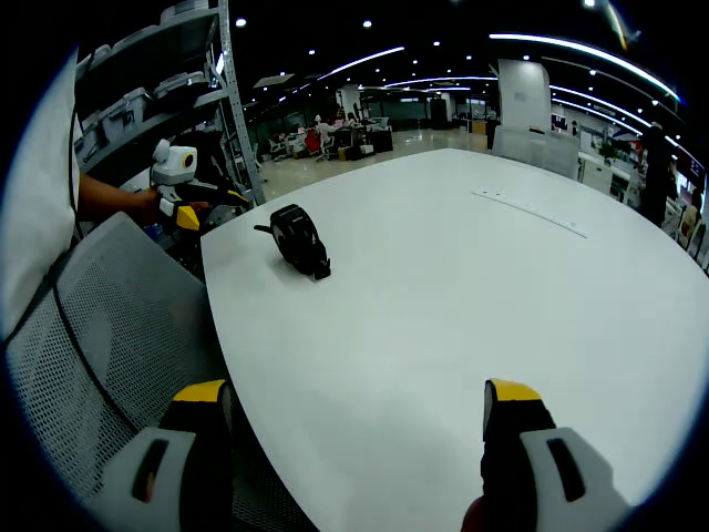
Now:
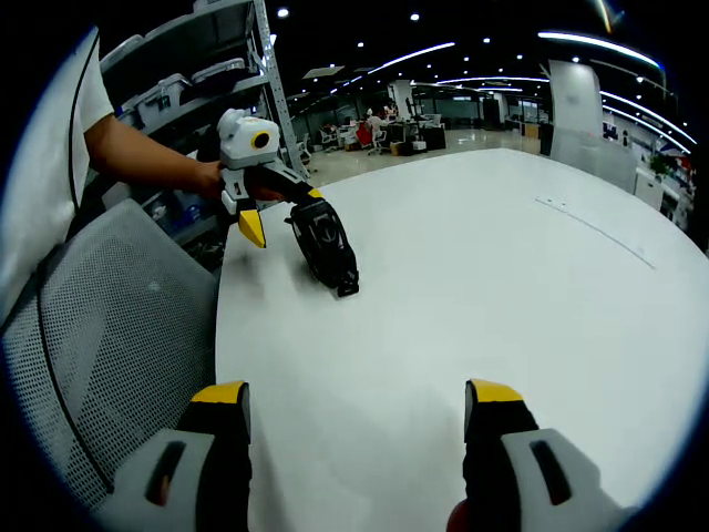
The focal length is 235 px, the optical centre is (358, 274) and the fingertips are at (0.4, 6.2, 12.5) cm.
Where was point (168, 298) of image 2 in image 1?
[170, 300]
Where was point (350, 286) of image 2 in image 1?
[324, 270]
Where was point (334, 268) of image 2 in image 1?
[310, 258]
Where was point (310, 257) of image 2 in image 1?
[289, 252]
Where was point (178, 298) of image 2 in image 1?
[177, 300]
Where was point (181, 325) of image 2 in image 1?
[184, 323]
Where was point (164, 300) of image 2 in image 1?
[164, 303]
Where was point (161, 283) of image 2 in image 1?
[159, 287]
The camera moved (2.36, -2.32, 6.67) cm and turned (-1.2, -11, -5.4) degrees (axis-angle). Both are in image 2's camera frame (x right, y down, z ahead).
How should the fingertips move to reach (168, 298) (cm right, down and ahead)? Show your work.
Same point in image 1: (170, 300)
Lens distortion: noticeable, but triangulation still works here
Corrected for the turn = (170, 300) rotated by (1.2, 11, 5.4) degrees = (234, 279)
Disparity in x = 234 - 168 = 66 px
Pixels from centre = 234 - 358 = -124 px
Depth = (focal length * move right - pixels from centre * move ahead) / disparity = (235 * 2.36 - (-124) * 6.67) / 66 = (554.6 - (-827.08)) / 66 = 1381.68 / 66 = 20.9 cm
Right of the camera ~ -22.3 cm
Down from the camera ~ 2.9 cm
From the fingertips = (right, down, depth) - fingertips = (-22.3, 2.9, 20.9) - (0.4, 6.2, 12.5) = (-22.7, -3.3, 8.4) cm
Between the fingers? no
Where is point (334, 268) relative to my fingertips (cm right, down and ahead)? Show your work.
Same point in image 1: (310, 258)
Lens distortion: small
Corrected for the turn = (310, 258) rotated by (1.2, 11, 5.4) degrees = (358, 251)
Disparity in x = 358 - 334 = 24 px
Pixels from centre = 358 - 358 = 0 px
Depth = (focal length * move right - pixels from centre * move ahead) / disparity = (235 * 2.36 - 0 * 6.67) / 24 = (554.6 - 0) / 24 = 554.6 / 24 = 23.1 cm
Right of the camera = (x - centre x) * depth / focal length = (334 - 358) * 23.1 / 235 = -2.4 cm
Down from the camera = (y - centre y) * depth / focal length = (268 - 274) * 23.1 / 235 = -0.6 cm
From the fingertips = (right, down, depth) - fingertips = (-2.4, -0.6, 23.1) - (0.4, 6.2, 12.5) = (-2.8, -6.8, 10.6) cm
Between the fingers? no
